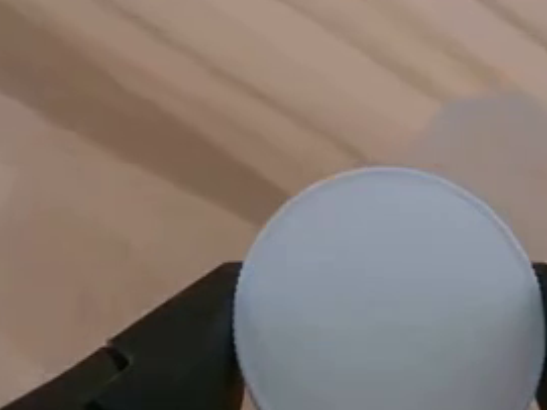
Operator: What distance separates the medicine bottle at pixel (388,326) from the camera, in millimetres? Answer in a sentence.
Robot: In this image, the depth of the medicine bottle at pixel (388,326) is roughly 87mm.
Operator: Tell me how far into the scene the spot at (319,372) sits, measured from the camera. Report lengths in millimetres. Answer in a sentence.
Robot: In camera coordinates, the spot at (319,372) has a depth of 86mm.
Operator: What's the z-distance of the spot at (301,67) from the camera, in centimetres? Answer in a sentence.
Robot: In camera coordinates, the spot at (301,67) has a depth of 24.7cm.
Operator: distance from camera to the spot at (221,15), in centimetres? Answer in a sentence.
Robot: The spot at (221,15) has a depth from the camera of 24.9cm.
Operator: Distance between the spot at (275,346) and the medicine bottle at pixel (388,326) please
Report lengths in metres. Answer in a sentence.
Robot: The medicine bottle at pixel (388,326) lies at a distance from the spot at (275,346) of about 0.015m.
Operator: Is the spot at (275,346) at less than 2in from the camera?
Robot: no
